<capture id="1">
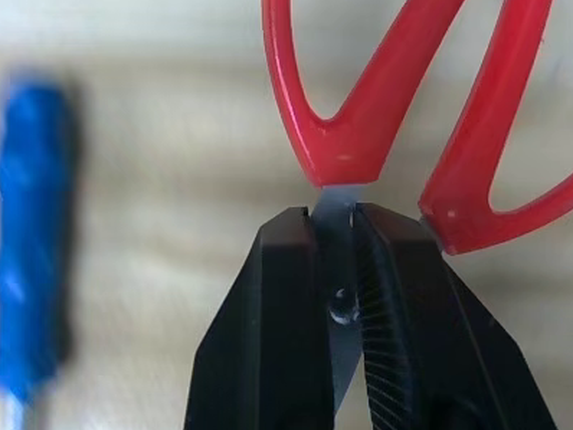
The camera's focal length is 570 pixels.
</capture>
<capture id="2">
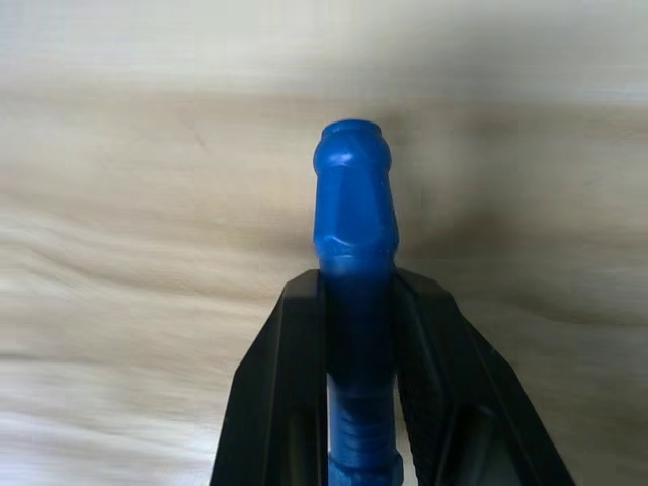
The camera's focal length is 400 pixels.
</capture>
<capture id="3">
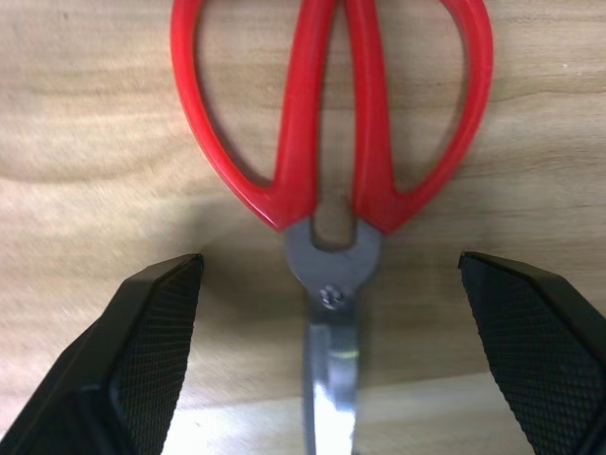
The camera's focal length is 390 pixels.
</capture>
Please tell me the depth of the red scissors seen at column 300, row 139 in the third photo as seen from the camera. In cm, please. 10.0 centimetres.
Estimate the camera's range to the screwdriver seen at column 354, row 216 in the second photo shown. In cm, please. 8.7 centimetres.
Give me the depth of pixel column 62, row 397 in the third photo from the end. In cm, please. 15.8 centimetres.
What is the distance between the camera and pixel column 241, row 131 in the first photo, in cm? 18.3 centimetres.
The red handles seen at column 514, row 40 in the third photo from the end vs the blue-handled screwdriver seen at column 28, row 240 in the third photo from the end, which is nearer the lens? The red handles.
